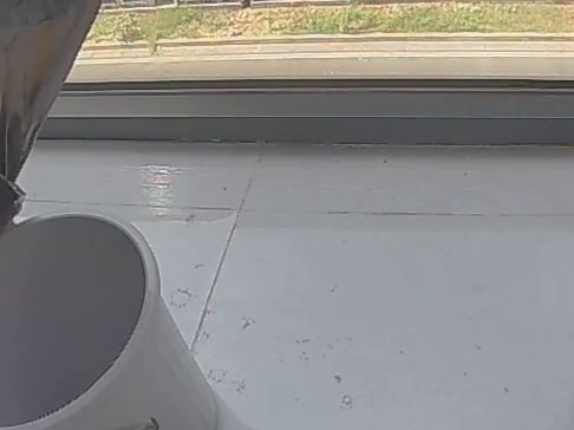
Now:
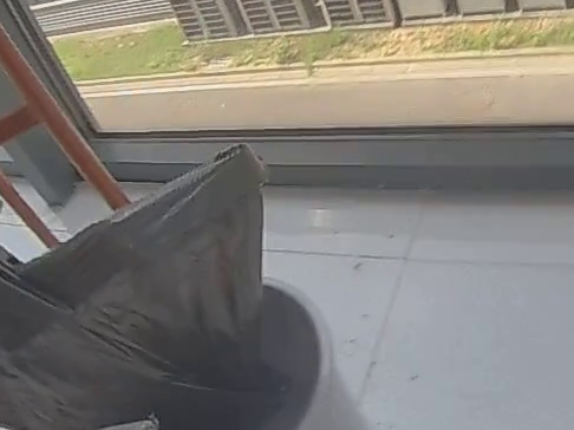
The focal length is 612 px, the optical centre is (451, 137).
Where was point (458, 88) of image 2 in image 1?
[299, 52]
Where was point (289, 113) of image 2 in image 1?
[130, 78]
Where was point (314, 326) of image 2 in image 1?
[146, 264]
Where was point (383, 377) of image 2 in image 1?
[221, 334]
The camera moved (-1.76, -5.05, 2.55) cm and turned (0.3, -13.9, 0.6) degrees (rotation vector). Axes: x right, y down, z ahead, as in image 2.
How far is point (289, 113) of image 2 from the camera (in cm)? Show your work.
Same point in image 1: (130, 78)
Lens distortion: too large to triangulate
Depth ≈ 105.8 cm
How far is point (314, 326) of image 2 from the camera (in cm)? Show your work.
Same point in image 1: (146, 264)
Lens distortion: too large to triangulate
Depth ≈ 51.8 cm
